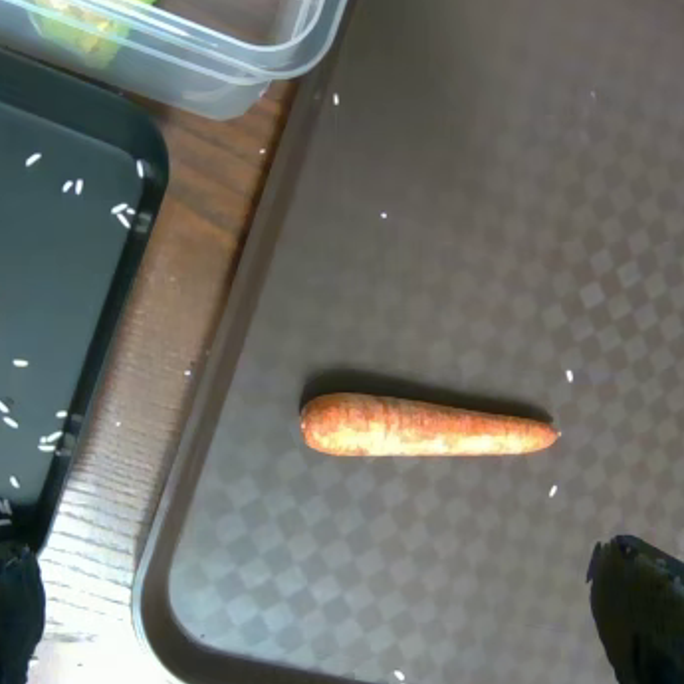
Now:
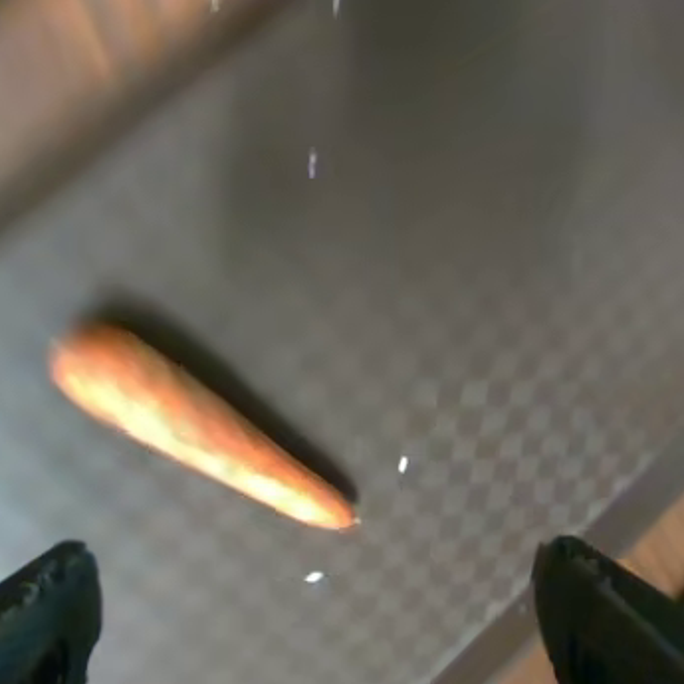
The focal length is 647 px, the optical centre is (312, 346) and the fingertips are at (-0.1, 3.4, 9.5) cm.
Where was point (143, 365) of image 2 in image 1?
[359, 406]
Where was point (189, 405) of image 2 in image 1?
[400, 416]
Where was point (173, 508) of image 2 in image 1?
[426, 491]
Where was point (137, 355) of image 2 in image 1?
[352, 402]
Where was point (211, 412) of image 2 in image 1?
[417, 413]
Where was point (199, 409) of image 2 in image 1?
[407, 415]
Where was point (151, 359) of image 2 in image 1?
[361, 400]
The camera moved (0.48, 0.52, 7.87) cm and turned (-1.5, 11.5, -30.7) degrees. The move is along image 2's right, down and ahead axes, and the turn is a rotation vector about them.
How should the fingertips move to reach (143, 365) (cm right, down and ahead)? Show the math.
Match in image 1: (359, 406)
Lens distortion: small
Corrected for the turn = (359, 406) rotated by (1.5, -11.5, 30.7) degrees = (202, 372)
Disparity in x = 202 - 143 = 59 px
Pixels from centre = 202 - 312 = -110 px
Depth = (focal length × move right - pixels from centre × move ahead) / disparity = (647 × 0.48 - (-110) × 7.87) / 59 = (310.56 - (-865.7)) / 59 = 1176.26 / 59 = 19.9 cm
Right of the camera = (x - centre x) × depth / focal length = (143 - 312) × 19.9 / 647 = -5.2 cm
Down from the camera = (y - centre y) × depth / focal length = (365 - 346) × 19.9 / 647 = 0.6 cm
From the fingertips = (right, down, depth) - fingertips = (-5.2, 0.6, 19.9) - (-0.1, 3.4, 9.5) = (-5.1, -2.8, 10.4) cm
If I closed now, would that point be between the fingertips? no
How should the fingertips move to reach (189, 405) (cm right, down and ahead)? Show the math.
Match in image 1: (400, 416)
Lens distortion: small
Corrected for the turn = (400, 416) rotated by (1.5, -11.5, 30.7) degrees = (232, 401)
Disparity in x = 232 - 189 = 43 px
Pixels from centre = 232 - 312 = -80 px
Depth = (focal length × move right - pixels from centre × move ahead) / disparity = (647 × 0.48 - (-80) × 7.87) / 43 = (310.56 - (-629.6)) / 43 = 940.16 / 43 = 21.9 cm
Right of the camera = (x - centre x) × depth / focal length = (189 - 312) × 21.9 / 647 = -4.2 cm
Down from the camera = (y - centre y) × depth / focal length = (405 - 346) × 21.9 / 647 = 2.0 cm
From the fingertips = (right, down, depth) - fingertips = (-4.2, 2.0, 21.9) - (-0.1, 3.4, 9.5) = (-4.1, -1.4, 12.4) cm
If I closed now, would that point be between the fingertips? no
